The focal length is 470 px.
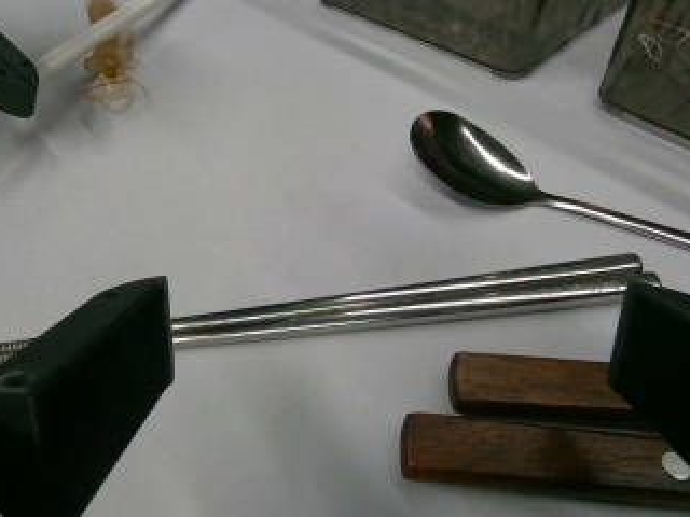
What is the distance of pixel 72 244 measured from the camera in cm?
18.8

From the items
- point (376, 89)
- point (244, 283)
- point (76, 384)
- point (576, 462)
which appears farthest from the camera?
point (376, 89)

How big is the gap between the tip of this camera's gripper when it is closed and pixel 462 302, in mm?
42

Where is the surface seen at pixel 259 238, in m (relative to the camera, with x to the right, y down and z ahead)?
(-0.032, -0.008, 0.175)

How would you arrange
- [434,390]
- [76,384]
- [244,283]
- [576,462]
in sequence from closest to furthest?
[76,384] < [576,462] < [434,390] < [244,283]

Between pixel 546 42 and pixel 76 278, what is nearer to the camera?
pixel 76 278

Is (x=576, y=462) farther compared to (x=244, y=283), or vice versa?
(x=244, y=283)

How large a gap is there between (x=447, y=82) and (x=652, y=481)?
0.176m

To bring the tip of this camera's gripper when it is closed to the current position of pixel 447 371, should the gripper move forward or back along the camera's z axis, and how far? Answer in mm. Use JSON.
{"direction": "forward", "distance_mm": 20}

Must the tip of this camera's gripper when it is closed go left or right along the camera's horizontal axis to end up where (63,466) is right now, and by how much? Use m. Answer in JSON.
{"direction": "left", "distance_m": 0.044}

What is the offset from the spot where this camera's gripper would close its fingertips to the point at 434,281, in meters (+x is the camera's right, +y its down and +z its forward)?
(0.021, 0.001, 0.040)

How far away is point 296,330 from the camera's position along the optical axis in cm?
14.6

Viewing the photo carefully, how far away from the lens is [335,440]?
4.92 inches

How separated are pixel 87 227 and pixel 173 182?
40 millimetres

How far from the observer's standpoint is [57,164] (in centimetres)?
22.4

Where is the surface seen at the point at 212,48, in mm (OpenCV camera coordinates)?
(-78, -123, 273)

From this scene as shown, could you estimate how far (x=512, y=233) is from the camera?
16.0 cm

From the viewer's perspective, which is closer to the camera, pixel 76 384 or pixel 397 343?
pixel 76 384

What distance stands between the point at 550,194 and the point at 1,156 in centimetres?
25.9

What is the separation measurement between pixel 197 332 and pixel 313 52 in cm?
17.2

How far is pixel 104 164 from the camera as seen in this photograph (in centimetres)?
21.8

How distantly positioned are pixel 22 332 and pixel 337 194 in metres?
0.124

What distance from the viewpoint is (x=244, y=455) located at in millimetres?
126

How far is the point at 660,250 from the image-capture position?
14.8 cm

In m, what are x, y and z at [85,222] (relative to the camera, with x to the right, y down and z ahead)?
(-0.109, -0.015, 0.195)

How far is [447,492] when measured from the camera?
4.48 inches
